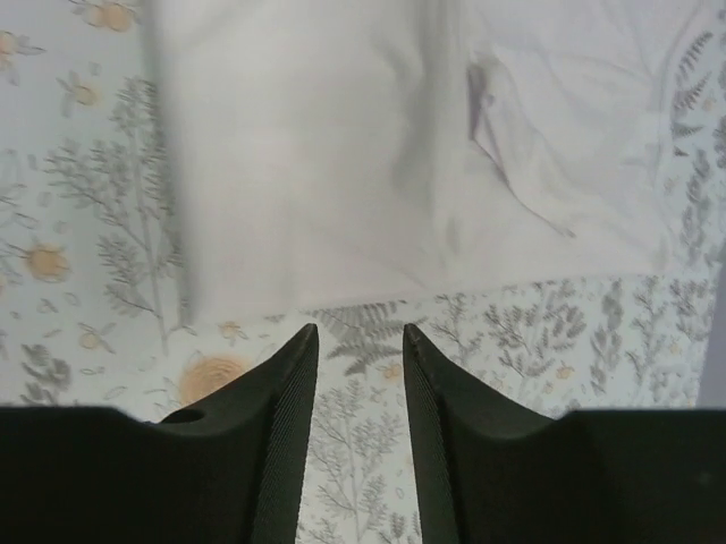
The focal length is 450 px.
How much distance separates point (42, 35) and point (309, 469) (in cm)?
29.8

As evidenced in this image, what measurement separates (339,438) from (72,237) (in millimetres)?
212

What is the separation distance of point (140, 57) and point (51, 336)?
158 millimetres

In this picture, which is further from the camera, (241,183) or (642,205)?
(642,205)

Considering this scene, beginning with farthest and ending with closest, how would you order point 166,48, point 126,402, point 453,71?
point 453,71, point 126,402, point 166,48

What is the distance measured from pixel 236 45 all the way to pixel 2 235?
0.158 meters

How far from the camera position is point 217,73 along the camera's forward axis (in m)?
0.245

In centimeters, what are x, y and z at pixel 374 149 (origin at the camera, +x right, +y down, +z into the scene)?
(0.7, -8.2, 28.4)

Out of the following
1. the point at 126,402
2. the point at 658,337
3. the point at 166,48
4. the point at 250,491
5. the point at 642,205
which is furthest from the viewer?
the point at 658,337

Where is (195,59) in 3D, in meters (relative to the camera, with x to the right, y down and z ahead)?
(-0.091, -0.118, 0.240)

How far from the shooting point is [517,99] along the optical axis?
0.312m

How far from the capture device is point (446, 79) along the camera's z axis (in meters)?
0.291

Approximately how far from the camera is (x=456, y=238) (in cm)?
31.8

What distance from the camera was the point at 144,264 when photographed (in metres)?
0.252

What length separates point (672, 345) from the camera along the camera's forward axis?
1.387ft

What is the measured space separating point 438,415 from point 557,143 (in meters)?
0.313

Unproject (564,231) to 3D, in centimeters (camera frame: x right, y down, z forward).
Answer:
(15.8, -3.6, 35.0)

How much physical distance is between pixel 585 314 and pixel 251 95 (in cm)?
31.2

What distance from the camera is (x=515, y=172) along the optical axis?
32.4cm

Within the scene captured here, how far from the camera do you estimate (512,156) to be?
0.320 m

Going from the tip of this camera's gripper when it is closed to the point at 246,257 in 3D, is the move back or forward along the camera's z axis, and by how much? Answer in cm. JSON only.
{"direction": "forward", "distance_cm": 12.2}

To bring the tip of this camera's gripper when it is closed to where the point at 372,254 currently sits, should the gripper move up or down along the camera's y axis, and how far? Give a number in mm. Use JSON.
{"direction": "up", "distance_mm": 34}

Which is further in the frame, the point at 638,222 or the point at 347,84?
the point at 638,222

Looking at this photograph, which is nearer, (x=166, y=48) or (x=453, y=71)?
(x=166, y=48)

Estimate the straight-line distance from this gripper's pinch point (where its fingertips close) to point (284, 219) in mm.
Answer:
144

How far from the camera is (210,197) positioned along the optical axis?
25.7 cm

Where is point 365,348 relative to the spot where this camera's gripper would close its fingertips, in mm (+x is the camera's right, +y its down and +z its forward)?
(3, 31, 162)
